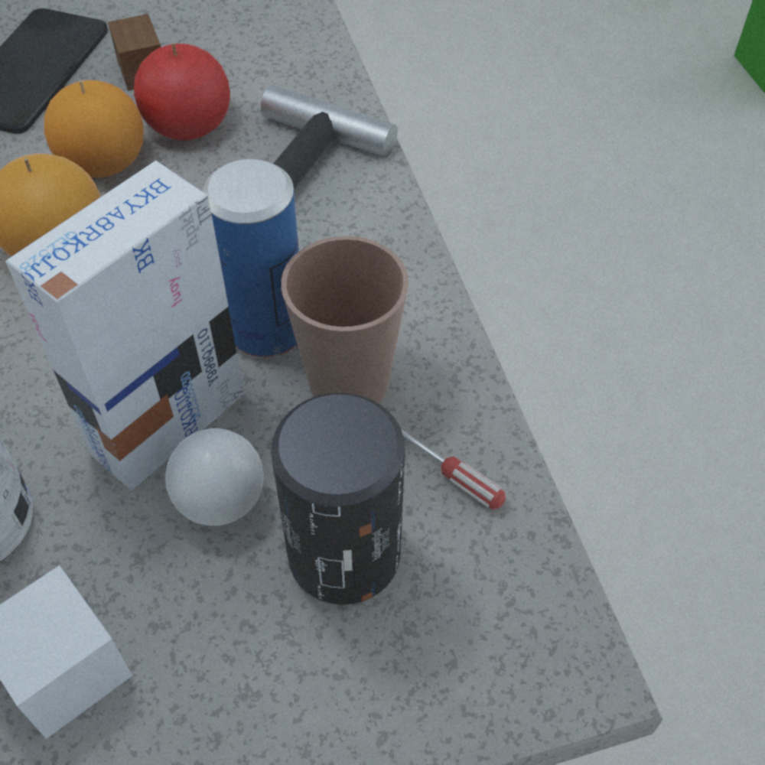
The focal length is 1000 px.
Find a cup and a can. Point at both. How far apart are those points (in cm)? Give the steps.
Cup: at (346, 298), depth ≈ 63.7 cm
Can: at (340, 495), depth ≈ 47.1 cm
Offset in the image plane ≈ 10.7 cm
Depth offset = 63.7 - 47.1 = 16.6 cm
Straight-line distance = sqrt(offset in the image plane^2 + depth offset^2) = sqrt(10.7^2 + 16.6^2) = 19.7 cm
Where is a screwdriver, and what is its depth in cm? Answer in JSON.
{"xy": [466, 478], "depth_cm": 60.2}
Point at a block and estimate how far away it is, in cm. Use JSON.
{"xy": [132, 44], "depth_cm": 81.6}
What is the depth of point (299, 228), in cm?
74.5
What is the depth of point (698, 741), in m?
1.260
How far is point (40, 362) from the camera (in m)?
0.670
